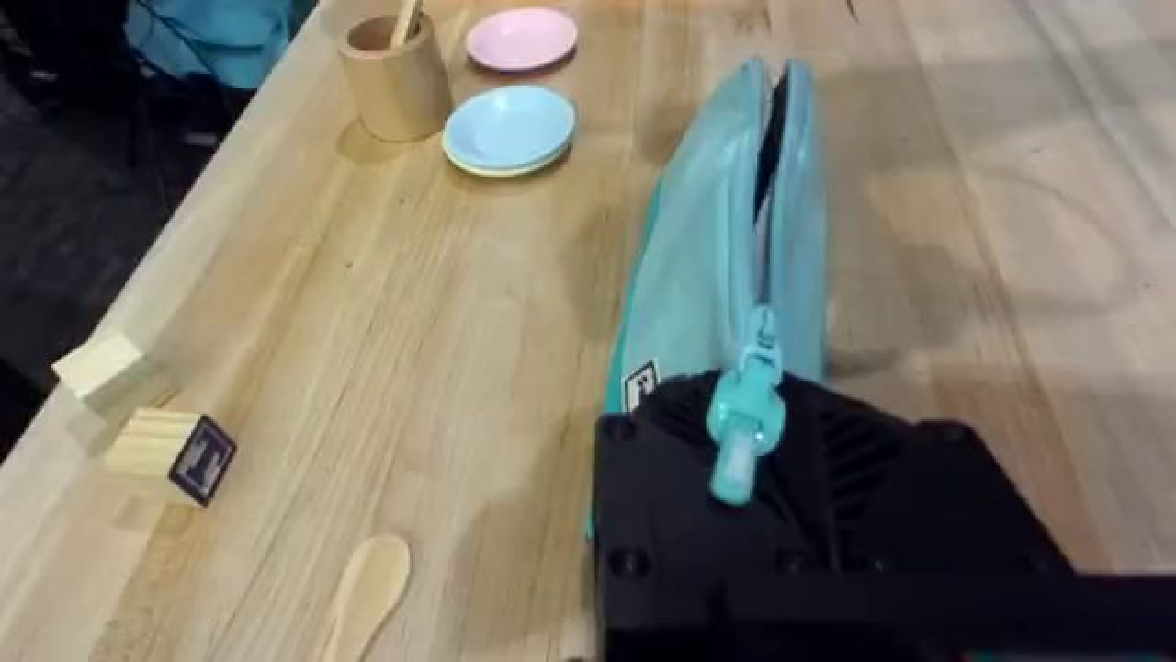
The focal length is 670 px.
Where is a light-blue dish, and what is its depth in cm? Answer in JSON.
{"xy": [511, 125], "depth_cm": 40.9}
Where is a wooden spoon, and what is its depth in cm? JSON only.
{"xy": [373, 582], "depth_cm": 25.0}
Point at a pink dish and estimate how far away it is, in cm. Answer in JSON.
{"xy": [520, 39], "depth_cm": 47.8}
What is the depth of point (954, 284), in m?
0.32
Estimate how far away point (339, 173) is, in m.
0.41
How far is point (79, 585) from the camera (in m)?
0.26
